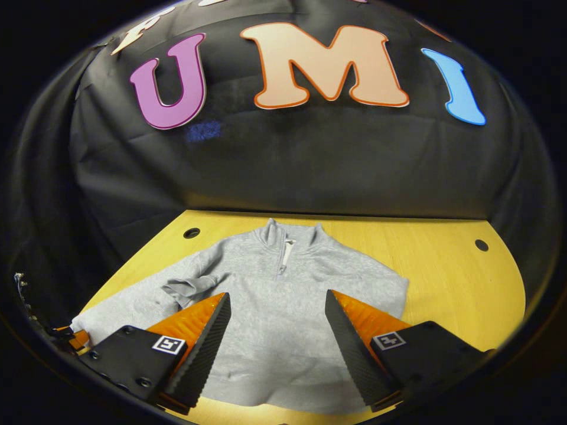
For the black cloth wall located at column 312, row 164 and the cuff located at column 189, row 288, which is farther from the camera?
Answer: The black cloth wall
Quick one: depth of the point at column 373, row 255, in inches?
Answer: 15.4 inches
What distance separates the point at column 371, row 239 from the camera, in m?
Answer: 0.444 meters
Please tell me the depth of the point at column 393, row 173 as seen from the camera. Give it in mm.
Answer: 428 millimeters
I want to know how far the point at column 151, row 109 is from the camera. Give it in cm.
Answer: 37.7 centimeters
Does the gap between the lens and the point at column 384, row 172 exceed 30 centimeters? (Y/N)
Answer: Y
